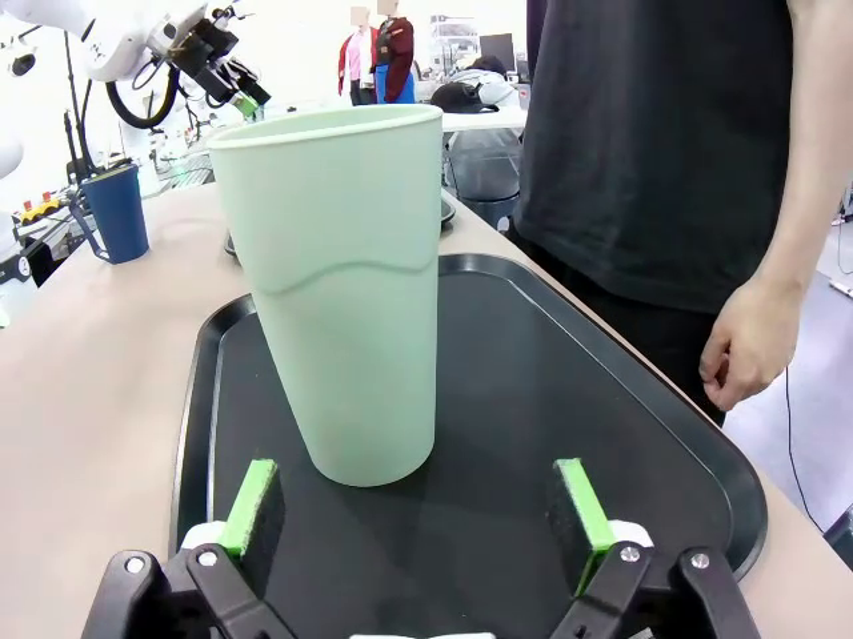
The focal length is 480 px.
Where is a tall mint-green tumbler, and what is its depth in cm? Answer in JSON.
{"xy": [351, 280], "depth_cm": 16.0}
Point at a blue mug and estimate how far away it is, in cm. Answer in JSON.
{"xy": [117, 212], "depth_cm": 50.3}
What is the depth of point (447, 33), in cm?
440.0
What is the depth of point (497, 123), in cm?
136.1
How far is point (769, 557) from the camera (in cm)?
15.8
